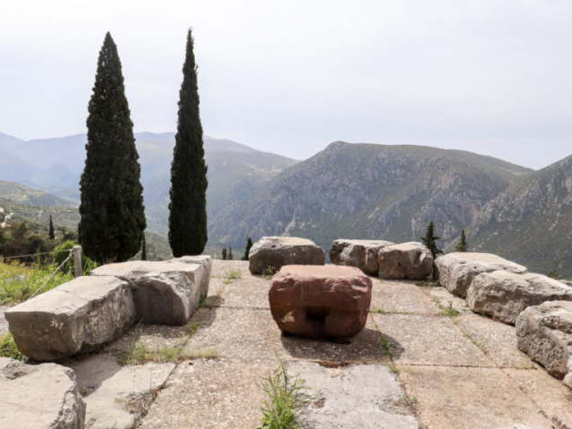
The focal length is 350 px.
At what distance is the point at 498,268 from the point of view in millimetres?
7476

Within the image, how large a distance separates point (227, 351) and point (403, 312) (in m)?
3.71

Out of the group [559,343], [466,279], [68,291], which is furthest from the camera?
[466,279]

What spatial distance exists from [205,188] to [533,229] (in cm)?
6895

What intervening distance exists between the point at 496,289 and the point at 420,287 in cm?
253

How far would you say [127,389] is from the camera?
13.2ft

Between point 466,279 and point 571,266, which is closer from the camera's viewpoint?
point 466,279

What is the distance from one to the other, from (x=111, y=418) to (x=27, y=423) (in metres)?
0.94

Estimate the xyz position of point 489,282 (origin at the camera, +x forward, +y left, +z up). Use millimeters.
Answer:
(6640, -3975, -1338)

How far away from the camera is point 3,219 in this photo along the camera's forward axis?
5799 cm

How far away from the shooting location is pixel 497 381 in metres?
4.29

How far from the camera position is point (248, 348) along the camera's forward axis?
520cm

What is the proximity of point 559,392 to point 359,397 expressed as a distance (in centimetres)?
247

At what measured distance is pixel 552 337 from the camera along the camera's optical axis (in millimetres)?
4533

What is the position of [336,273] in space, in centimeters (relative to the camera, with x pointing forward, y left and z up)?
(575, -84, -98)

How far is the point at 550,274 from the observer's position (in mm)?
30346

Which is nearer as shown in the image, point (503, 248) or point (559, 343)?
point (559, 343)

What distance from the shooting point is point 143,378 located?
4.27 m

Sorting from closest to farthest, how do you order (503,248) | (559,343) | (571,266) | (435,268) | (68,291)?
(559,343)
(68,291)
(435,268)
(571,266)
(503,248)

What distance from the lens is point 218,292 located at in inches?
324

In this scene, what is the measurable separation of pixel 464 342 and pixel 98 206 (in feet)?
38.2

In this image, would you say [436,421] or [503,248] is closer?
[436,421]

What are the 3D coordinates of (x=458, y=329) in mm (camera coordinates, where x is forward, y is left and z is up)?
(6050, -3051, -2035)
